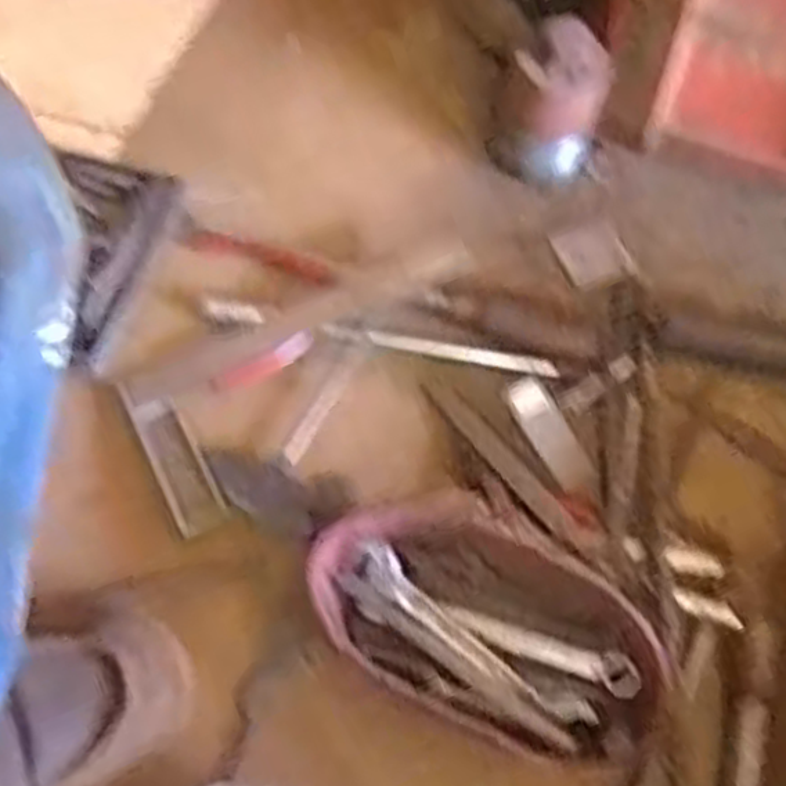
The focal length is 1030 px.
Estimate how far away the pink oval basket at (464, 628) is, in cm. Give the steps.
Edges: (325, 527), (656, 724)
Real size ~ 22.5 cm
Apparent size = sqrt((656 - 325)**2 + (724 - 527)**2) = 385 px
Depth = focal length * real size / apparent size = 1030 * 22.5 / 385 = 60.2 cm
